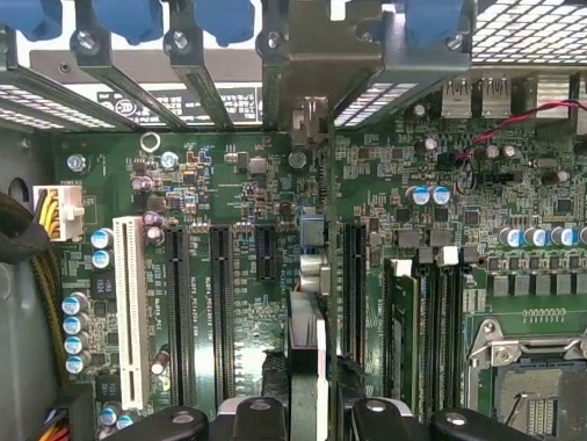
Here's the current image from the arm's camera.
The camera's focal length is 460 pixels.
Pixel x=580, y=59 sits 6.8 inches from the camera.
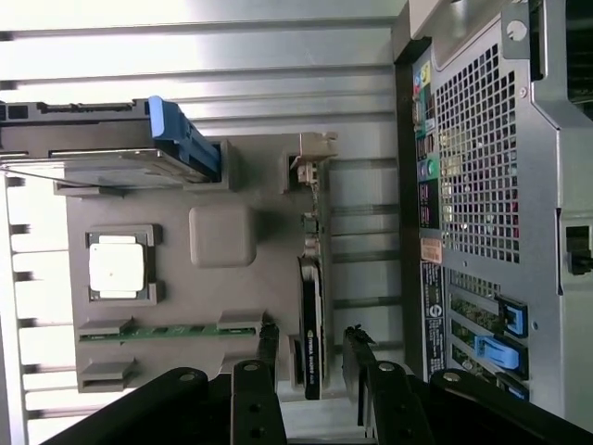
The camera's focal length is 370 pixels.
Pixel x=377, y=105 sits 12.2 inches from the camera.
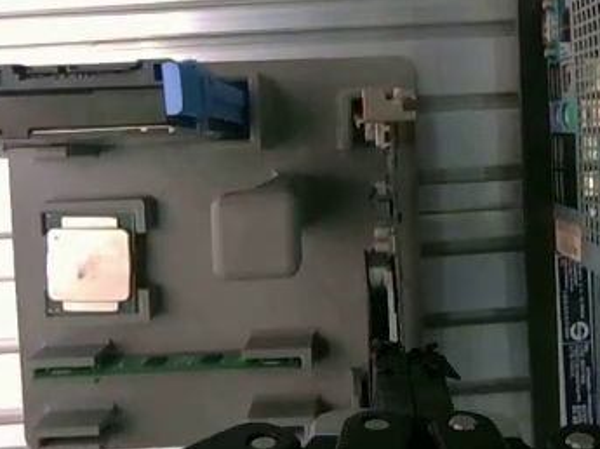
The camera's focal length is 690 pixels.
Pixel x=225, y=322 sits 15.2 inches from the camera.
